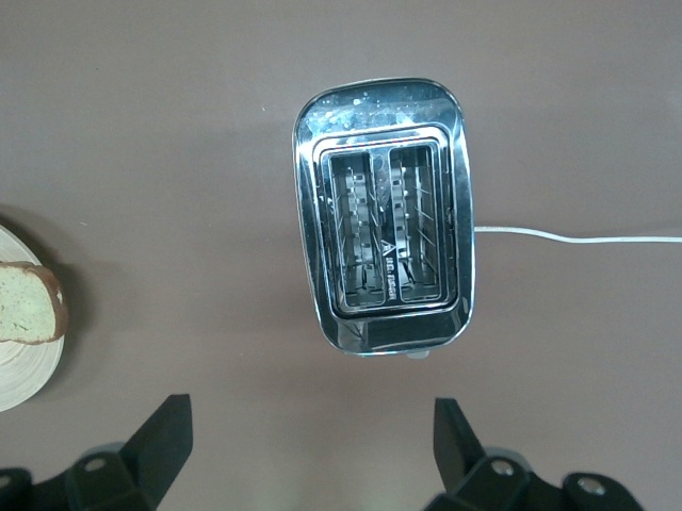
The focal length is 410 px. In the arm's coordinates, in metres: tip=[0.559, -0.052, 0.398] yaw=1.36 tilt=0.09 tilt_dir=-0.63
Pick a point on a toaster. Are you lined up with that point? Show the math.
Toaster: pixel (384, 213)
Going straight down, the gripper lands at: (337, 275)
Error right in the picture ~ 0.042 m
Error up in the picture ~ 0.056 m
Picture right, in the arm's axes = (cos(yaw), sin(yaw)) = (cos(1.36), sin(1.36)) = (0.209, 0.978)
Picture up, in the arm's axes = (-sin(yaw), cos(yaw)) = (-0.978, 0.209)
Move = error right * picture right + error up * picture up = 0.042 * (0.209, 0.978) + 0.056 * (-0.978, 0.209) = (-0.046, 0.053) m
Goal = tip + move = (0.559, -0.052) + (-0.046, 0.053) = (0.513, 0.001) m
Distance to move = sqrt((-0.046)**2 + 0.053**2) = 0.070 m
Lined up (within 0.02 m)? 0.070 >= 0.02, so no
